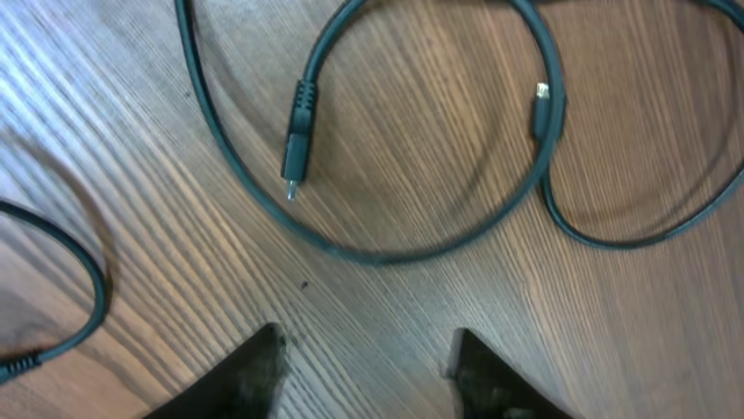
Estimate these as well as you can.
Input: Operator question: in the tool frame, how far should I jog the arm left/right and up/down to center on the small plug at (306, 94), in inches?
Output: Left 1.1 inches / up 1.7 inches.
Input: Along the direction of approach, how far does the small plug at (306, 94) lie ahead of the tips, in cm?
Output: 10.3 centimeters.
